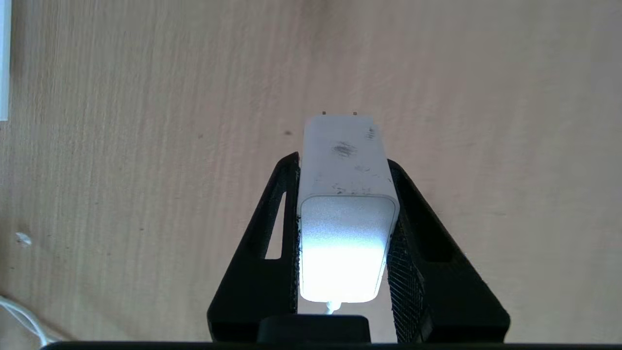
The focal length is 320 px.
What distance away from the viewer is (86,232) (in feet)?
0.632

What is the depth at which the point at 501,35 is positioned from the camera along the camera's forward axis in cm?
18.7

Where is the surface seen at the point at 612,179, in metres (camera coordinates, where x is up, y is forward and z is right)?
(0.001, 0.205, 0.201)

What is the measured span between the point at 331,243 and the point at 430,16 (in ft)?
0.527

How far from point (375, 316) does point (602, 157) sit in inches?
7.16

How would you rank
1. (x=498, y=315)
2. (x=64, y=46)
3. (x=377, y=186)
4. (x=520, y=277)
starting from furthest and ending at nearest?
(x=520, y=277), (x=64, y=46), (x=377, y=186), (x=498, y=315)

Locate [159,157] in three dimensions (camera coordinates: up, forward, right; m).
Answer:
(0.014, 0.189, -0.091)

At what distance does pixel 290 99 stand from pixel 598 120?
19.9cm

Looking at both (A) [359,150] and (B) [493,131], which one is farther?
(B) [493,131]

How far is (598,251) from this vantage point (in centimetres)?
21.0

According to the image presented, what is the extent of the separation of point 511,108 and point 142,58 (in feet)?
0.743

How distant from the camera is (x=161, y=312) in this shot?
20.1cm

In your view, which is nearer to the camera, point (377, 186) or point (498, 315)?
point (498, 315)

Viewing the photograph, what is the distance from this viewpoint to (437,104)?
0.191 meters

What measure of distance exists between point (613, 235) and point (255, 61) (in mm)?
263

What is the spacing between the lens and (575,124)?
19.8cm

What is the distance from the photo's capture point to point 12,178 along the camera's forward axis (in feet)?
0.616

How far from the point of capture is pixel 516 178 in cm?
20.0

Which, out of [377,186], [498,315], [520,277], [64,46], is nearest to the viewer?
[498,315]

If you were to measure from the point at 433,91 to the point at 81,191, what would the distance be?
223 millimetres

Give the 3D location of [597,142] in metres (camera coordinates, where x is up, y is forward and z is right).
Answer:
(0.024, 0.201, 0.187)

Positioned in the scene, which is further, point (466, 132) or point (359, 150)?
point (466, 132)

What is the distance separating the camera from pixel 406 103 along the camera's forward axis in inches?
7.50
